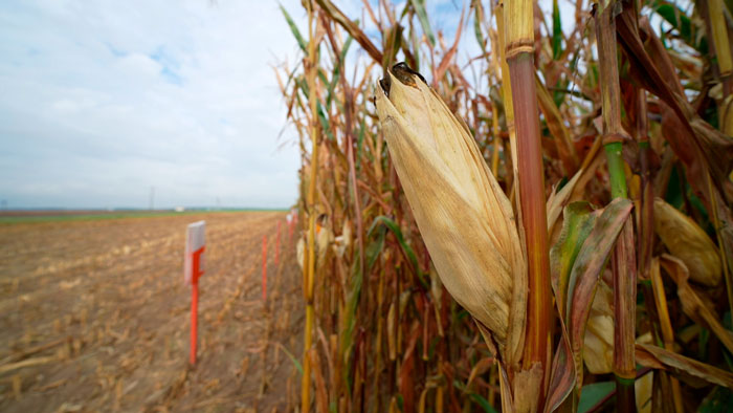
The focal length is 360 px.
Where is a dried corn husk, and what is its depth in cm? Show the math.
Location: (456, 204)
Endpoints: (393, 68), (520, 349)
Span in the image = √((520 - 393)² + (349 - 68)²) = 308 px
True span ≈ 23.0 cm
Depth = focal length × true span / span in the image = 360 × 23.0 / 308 = 26.9 cm
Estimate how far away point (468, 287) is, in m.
0.266
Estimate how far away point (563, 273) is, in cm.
28.0
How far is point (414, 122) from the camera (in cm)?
27.4
